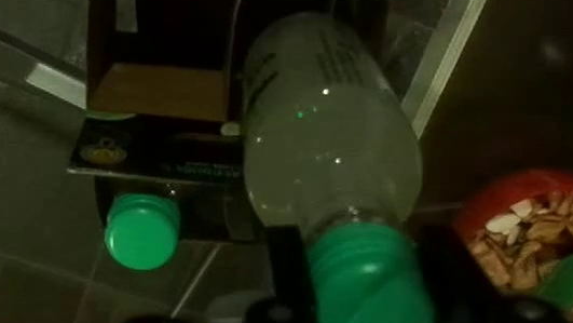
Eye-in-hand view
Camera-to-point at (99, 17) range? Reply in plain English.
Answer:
Approximately 30.3 cm.
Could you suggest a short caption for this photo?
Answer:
Green-capped bottles in dim light
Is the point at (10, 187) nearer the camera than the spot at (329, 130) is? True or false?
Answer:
false
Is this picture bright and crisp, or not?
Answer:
No, it is dim and rather blurry, with small bright reflections on the bottle.
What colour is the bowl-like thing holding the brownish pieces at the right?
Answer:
Red
